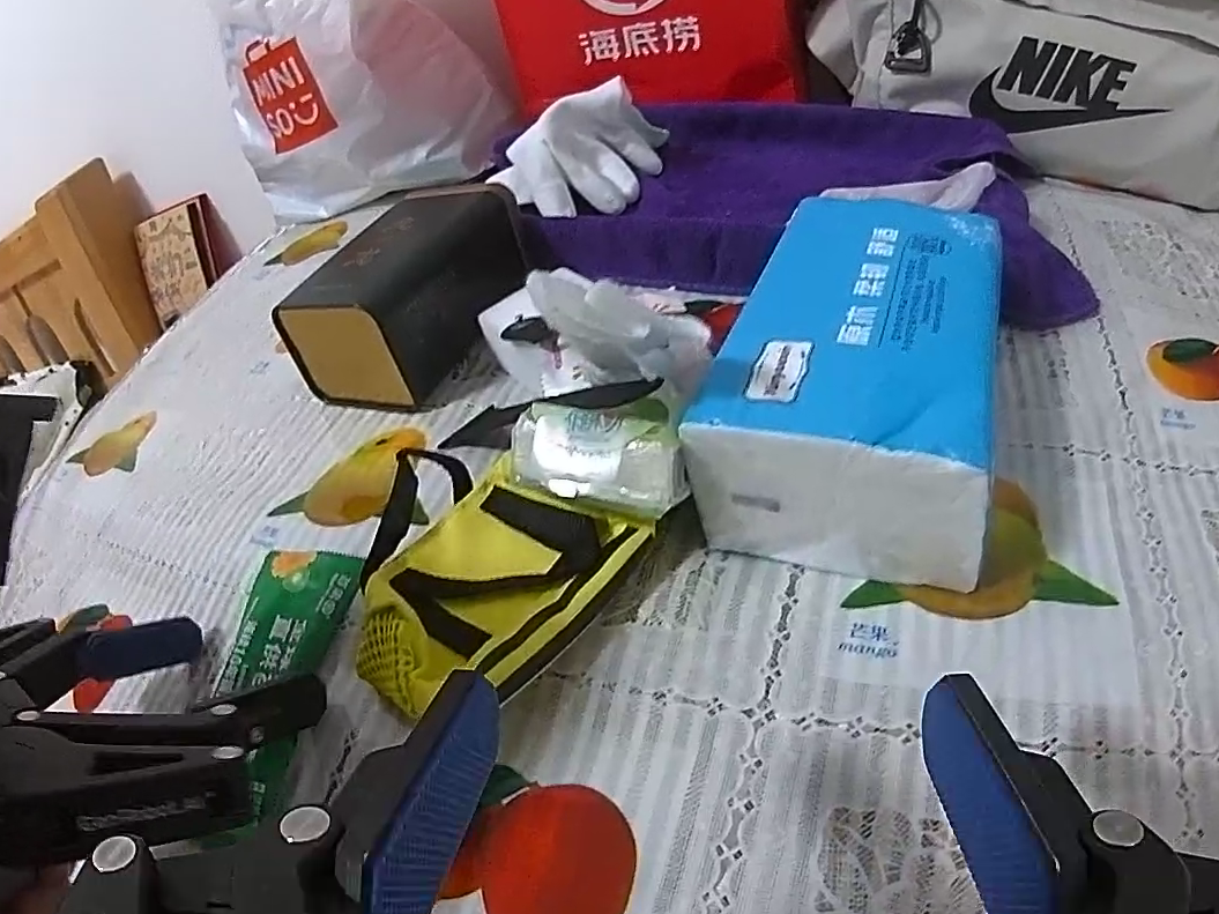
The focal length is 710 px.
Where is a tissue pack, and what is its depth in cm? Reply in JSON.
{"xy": [834, 433], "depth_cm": 18.6}
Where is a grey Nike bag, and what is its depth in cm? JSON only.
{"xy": [1123, 73], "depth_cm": 34.9}
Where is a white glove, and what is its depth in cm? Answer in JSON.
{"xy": [591, 141], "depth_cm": 41.7}
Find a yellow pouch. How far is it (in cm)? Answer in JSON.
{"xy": [513, 569], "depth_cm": 22.6}
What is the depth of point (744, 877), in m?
0.161
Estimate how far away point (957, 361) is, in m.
0.197
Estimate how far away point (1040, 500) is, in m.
0.231
